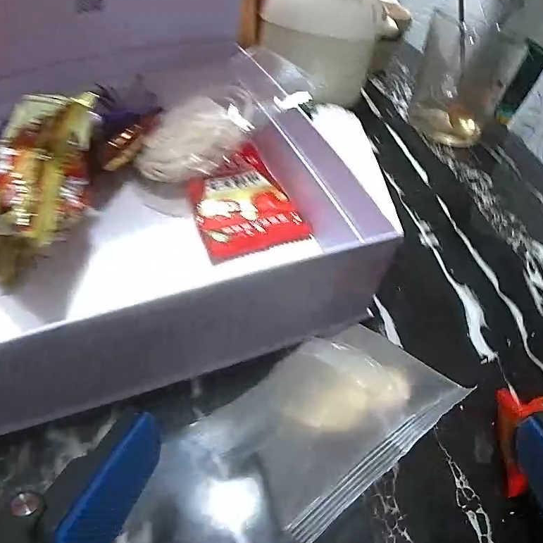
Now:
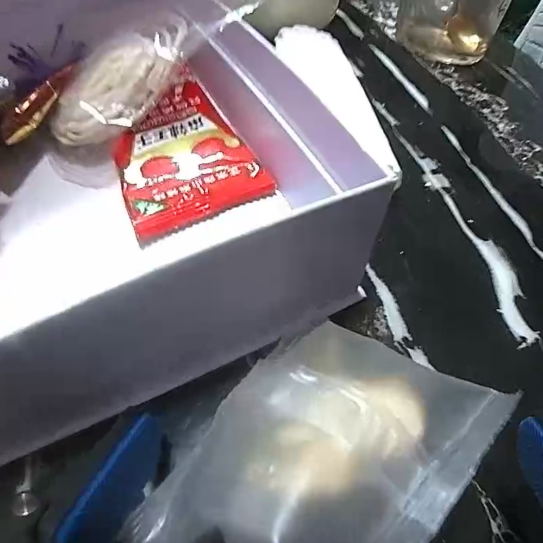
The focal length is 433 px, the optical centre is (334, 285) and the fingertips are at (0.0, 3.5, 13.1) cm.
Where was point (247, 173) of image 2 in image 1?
[291, 220]
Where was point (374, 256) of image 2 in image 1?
[379, 288]
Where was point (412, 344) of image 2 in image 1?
[403, 350]
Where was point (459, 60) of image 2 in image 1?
[457, 142]
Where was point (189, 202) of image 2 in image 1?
[249, 236]
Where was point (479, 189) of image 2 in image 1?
[462, 248]
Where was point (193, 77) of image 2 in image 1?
[251, 140]
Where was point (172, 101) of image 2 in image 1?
[233, 157]
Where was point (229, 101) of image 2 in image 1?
[279, 163]
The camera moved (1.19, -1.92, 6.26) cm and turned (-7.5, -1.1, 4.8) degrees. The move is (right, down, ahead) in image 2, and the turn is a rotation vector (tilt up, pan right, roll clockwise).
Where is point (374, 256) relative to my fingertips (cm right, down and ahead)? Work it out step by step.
Match in image 1: (379, 288)
Lens distortion: small
Corrected for the turn = (379, 288) rotated by (7.5, 1.1, -4.8) degrees = (386, 227)
Disparity in y = 227 − 256 = -29 px
Pixels from centre = 227 − 285 = -58 px
Depth = (focal length × move down − pixels from centre × move ahead) ÷ disparity = (433 × (-1.92) − (-58) × 6.26) ÷ (-29) = (-831.36 − (-363.08)) ÷ (-29) = -468.28 ÷ (-29) = 16.1 cm
Right of the camera = (x − centre x) × depth ÷ focal length = (374 − 334) × 16.1 ÷ 433 = 1.5 cm
Down from the camera = (y − centre y) × depth ÷ focal length = (256 − 285) × 16.1 ÷ 433 = -1.1 cm
From the fingertips = (right, down, depth) − fingertips = (1.5, -1.1, 16.1) − (0.0, 3.5, 13.1) = (1.5, -4.6, 3.0) cm
Is that point where the fingertips would close? no
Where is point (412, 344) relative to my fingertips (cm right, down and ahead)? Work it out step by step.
Match in image 1: (403, 350)
Lens distortion: small
Corrected for the turn = (403, 350) rotated by (7.5, 1.1, -4.8) degrees = (414, 287)
Disparity in y = 287 − 344 = -57 px
Pixels from centre = 287 − 285 = 2 px
Depth = (focal length × move down − pixels from centre × move ahead) ÷ disparity = (433 × (-1.92) − 2 × 6.26) ÷ (-57) = (-831.36 − 12.52) ÷ (-57) = -843.88 ÷ (-57) = 14.8 cm
Right of the camera = (x − centre x) × depth ÷ focal length = (412 − 334) × 14.8 ÷ 433 = 2.7 cm
Down from the camera = (y − centre y) × depth ÷ focal length = (344 − 285) × 14.8 ÷ 433 = 2.0 cm
From the fingertips = (right, down, depth) − fingertips = (2.7, 2.0, 14.8) − (0.0, 3.5, 13.1) = (2.7, -1.5, 1.7) cm
Is that point where the fingertips would close? no
